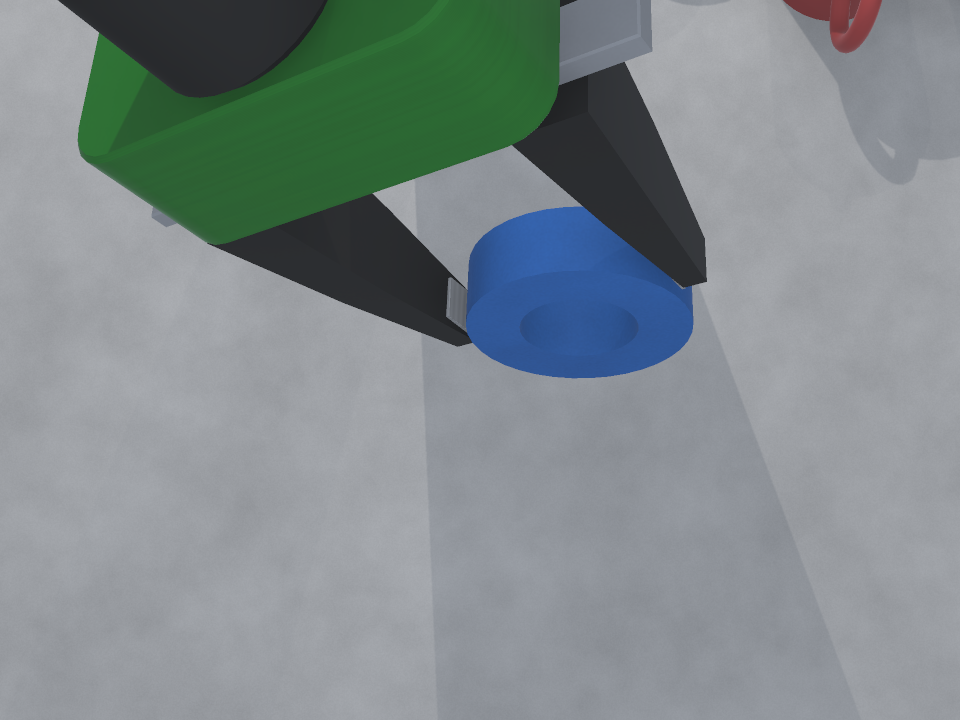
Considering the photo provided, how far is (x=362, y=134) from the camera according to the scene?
0.831ft

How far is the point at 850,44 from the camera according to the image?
0.654 m

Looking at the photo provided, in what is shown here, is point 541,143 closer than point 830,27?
Yes

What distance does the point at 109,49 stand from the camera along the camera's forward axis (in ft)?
0.919

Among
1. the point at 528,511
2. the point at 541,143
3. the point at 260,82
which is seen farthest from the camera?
the point at 528,511

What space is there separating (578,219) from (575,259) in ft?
0.039

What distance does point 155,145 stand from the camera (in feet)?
0.850

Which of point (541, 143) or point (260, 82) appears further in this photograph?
point (541, 143)

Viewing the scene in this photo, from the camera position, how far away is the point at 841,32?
677mm

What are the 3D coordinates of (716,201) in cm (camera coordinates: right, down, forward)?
(12.8, -8.6, 70.5)

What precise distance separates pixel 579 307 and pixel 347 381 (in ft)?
1.105

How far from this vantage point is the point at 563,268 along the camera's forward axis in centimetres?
32.6

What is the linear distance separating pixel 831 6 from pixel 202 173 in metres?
0.510

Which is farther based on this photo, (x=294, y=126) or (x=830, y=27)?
(x=830, y=27)

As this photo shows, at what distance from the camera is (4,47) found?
71.7 cm

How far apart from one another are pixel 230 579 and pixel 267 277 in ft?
0.527

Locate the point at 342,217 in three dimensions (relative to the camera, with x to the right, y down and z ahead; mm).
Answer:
(-34, -35, 324)

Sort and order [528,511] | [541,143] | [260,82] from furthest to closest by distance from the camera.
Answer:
[528,511] → [541,143] → [260,82]

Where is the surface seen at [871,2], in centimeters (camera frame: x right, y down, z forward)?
(18.7, -17.1, 62.6)

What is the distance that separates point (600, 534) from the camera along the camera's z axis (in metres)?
0.684

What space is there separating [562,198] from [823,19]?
17.5 centimetres

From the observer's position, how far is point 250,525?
0.685 meters

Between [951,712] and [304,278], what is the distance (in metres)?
0.493
